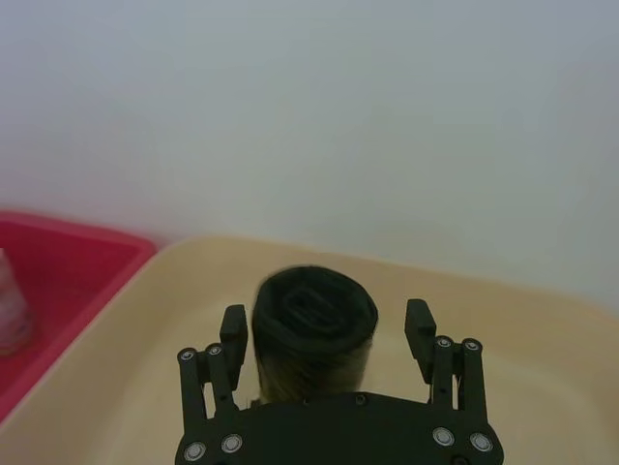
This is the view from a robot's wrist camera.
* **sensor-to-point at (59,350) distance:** 21.5 cm
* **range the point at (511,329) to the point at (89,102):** 36.5 cm
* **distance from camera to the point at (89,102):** 28.1 cm
